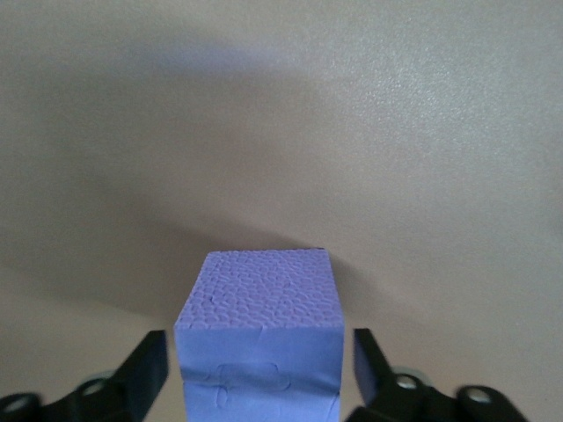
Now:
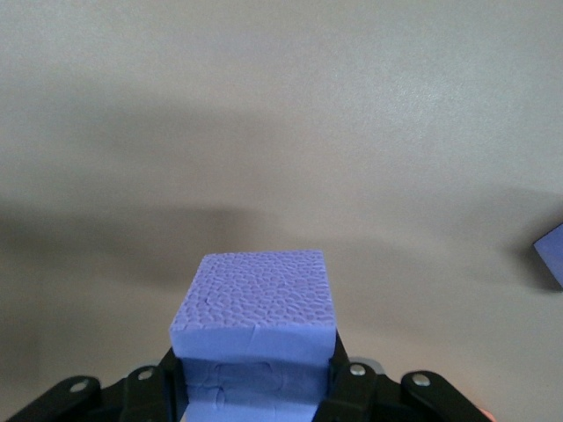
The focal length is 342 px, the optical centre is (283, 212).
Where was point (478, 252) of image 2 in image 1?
out of view
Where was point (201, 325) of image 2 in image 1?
moved
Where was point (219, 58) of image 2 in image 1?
out of view
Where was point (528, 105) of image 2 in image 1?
out of view
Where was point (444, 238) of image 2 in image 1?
[541, 152]
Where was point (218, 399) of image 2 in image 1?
moved
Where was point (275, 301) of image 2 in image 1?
moved
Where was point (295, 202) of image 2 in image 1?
[290, 16]
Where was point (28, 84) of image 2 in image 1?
out of view
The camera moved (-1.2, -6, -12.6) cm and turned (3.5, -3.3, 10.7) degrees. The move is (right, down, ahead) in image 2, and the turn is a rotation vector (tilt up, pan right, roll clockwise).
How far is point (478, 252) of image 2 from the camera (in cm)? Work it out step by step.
In image 1: out of view, so can't triangulate
Depth ≈ 27.3 cm
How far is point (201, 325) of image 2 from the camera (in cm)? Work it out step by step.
In image 1: it moved, so can't triangulate
Depth ≈ 11.7 cm
